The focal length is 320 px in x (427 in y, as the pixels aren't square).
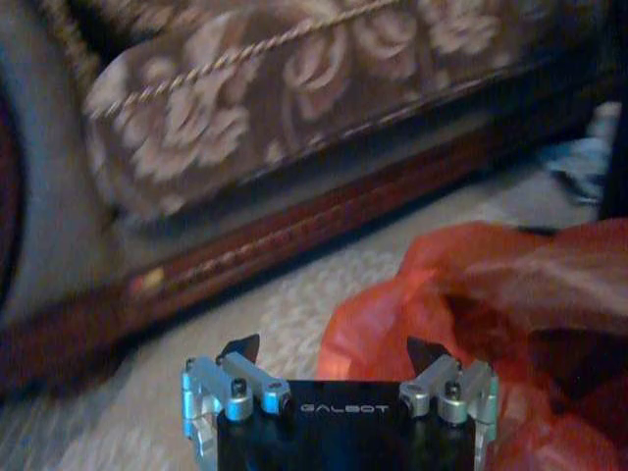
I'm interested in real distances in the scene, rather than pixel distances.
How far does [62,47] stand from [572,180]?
1.284 meters

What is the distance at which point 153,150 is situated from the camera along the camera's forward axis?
0.515 m

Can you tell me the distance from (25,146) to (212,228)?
1.021ft

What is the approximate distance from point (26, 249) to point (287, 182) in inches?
18.72

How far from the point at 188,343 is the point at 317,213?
368 millimetres

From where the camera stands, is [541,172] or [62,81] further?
[541,172]

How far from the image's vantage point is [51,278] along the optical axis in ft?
1.871

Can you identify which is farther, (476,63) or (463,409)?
(476,63)

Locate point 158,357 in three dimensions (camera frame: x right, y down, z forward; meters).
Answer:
(-0.355, 0.197, 0.706)

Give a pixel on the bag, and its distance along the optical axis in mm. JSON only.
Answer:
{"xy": [471, 294], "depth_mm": 229}

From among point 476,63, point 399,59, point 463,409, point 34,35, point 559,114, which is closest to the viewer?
point 463,409

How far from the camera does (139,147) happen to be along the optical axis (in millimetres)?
509

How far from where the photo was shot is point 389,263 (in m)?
0.818

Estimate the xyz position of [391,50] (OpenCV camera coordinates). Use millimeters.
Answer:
(147, -289, 654)

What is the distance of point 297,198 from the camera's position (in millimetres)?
739

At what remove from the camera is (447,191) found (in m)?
1.048

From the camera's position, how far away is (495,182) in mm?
1053

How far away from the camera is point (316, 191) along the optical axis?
754mm
